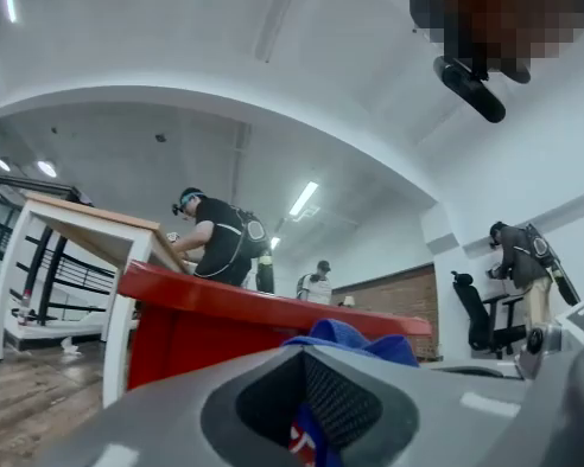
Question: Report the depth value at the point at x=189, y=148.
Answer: approx. 3.140 m

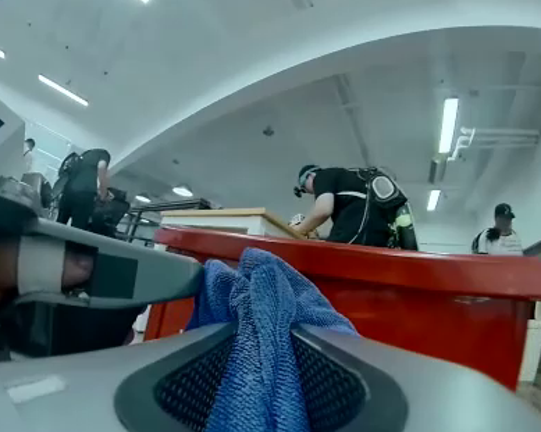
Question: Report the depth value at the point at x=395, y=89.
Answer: approx. 2.564 m

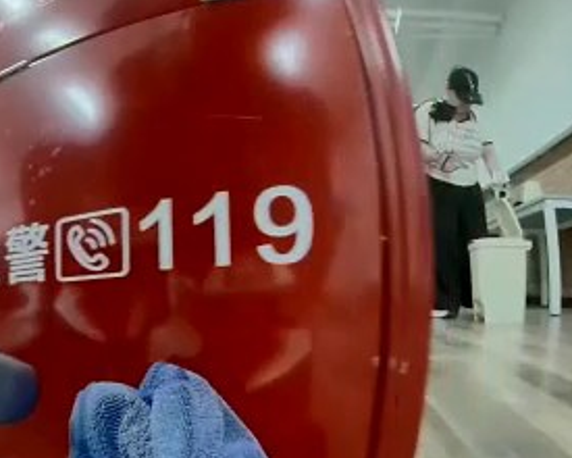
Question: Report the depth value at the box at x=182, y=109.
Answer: approx. 0.161 m

